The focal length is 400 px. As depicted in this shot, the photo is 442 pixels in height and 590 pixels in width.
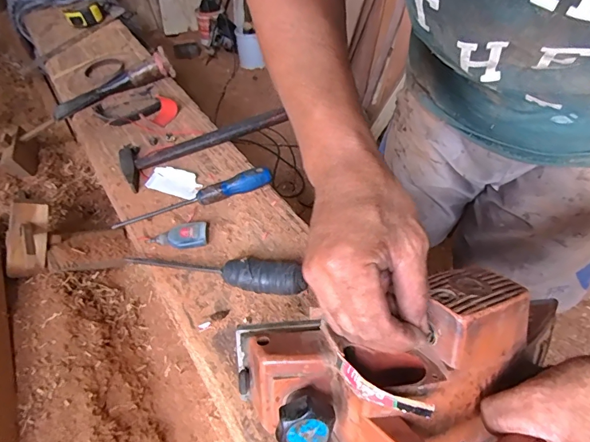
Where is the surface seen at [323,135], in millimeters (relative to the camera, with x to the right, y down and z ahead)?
(21, -63, 293)

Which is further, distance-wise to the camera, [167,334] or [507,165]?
[167,334]

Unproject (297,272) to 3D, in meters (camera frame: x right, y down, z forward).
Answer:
(0.003, 0.056, 0.431)

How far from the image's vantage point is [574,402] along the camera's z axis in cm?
23.3

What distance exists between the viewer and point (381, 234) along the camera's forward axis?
24.7cm

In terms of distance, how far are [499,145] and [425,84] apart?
0.129m

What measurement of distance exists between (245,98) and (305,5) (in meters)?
1.937

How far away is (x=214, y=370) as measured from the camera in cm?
40.7

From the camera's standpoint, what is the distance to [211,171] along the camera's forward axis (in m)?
0.602

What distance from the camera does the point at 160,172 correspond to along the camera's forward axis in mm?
599

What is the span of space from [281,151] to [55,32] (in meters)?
0.964

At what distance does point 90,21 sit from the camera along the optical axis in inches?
37.73

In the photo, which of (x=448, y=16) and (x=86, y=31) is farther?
(x=86, y=31)

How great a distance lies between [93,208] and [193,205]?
0.397 m

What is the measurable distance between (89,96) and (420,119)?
60.3cm

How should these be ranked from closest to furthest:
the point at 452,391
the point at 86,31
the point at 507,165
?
the point at 452,391 < the point at 507,165 < the point at 86,31

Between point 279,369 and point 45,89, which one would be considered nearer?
point 279,369

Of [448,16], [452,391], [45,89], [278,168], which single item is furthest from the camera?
[278,168]

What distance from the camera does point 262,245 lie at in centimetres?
50.5

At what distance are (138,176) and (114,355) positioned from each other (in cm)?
27.6

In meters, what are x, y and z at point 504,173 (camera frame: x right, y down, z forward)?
(0.276, -0.062, 0.524)

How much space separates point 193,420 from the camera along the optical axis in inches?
21.57

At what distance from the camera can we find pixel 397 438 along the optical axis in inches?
9.86
